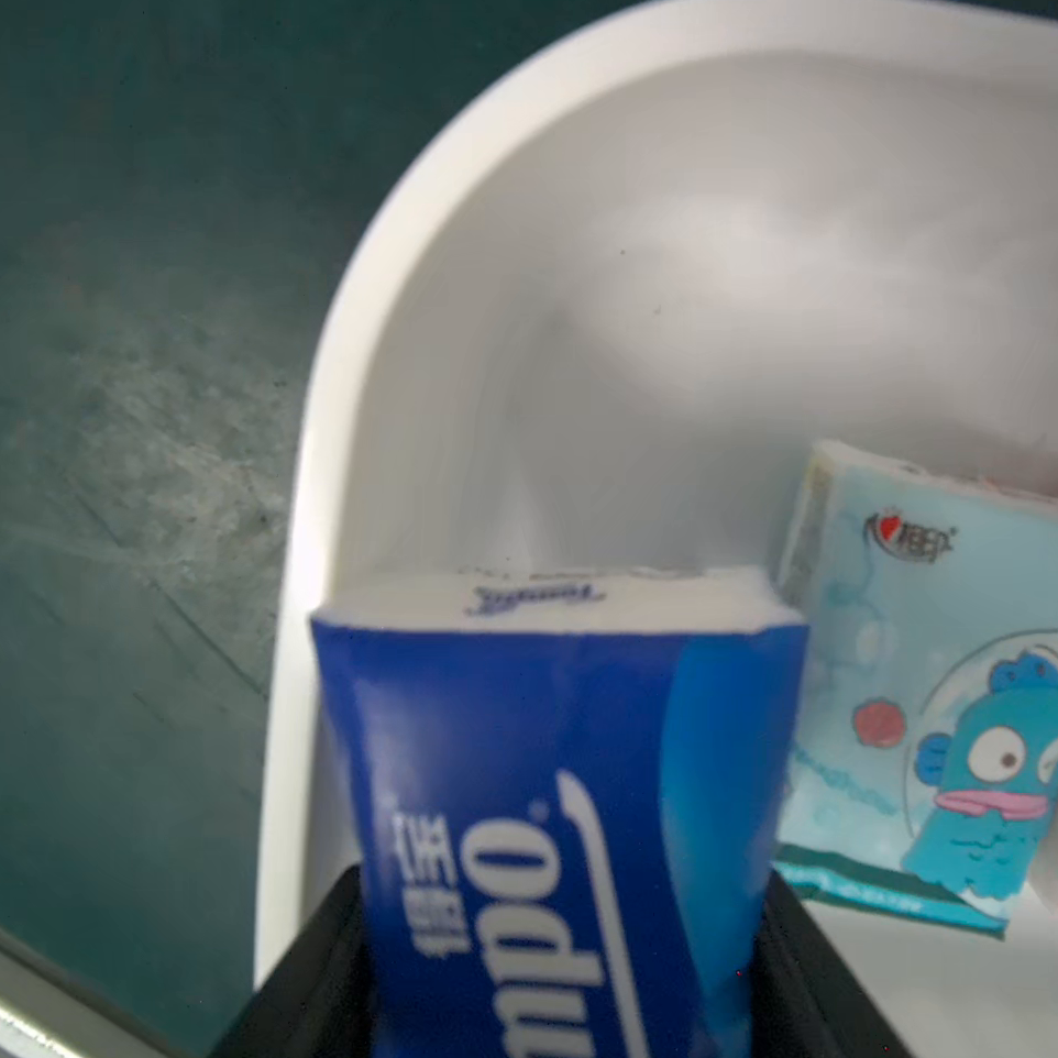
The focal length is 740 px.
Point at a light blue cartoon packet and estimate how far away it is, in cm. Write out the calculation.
Pixel: (963, 591)
Edge pixels: (884, 910), (990, 487)
Apparent span = sqrt((990 - 884)^2 + (910 - 487)^2) = 436 px
Real span ≈ 7.2 cm
Depth = focal length * real span / apparent span = 740 * 7.2 / 436 = 12.2 cm
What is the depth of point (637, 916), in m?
0.069
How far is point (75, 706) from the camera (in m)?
0.160
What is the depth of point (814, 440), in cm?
14.3
